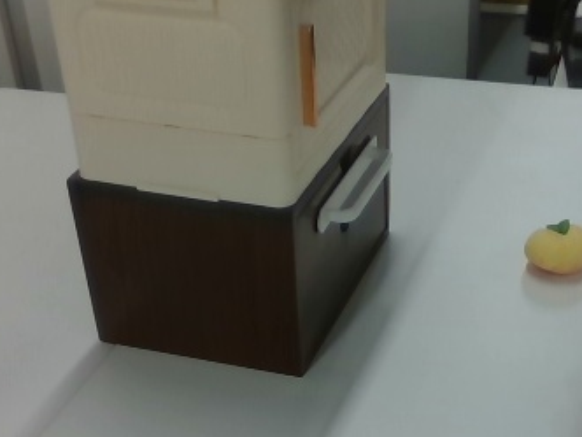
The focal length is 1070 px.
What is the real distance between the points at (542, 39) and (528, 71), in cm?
4.9
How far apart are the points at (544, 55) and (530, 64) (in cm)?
1.6
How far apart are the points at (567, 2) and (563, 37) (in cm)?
10.4
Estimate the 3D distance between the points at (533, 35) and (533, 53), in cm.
2.9
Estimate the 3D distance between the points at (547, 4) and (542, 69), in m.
0.068
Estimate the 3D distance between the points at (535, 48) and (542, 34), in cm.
2.8
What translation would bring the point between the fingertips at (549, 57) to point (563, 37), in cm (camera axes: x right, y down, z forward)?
2.0, -2.8, 2.8
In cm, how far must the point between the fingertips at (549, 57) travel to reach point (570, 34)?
4.6
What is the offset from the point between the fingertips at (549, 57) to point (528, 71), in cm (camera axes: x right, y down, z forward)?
-2.7, 2.3, -3.5
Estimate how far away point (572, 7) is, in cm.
105.8
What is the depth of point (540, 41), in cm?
98.5
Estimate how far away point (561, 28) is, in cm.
107.4
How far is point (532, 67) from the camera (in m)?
1.005
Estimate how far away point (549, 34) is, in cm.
96.1
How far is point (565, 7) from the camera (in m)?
0.976
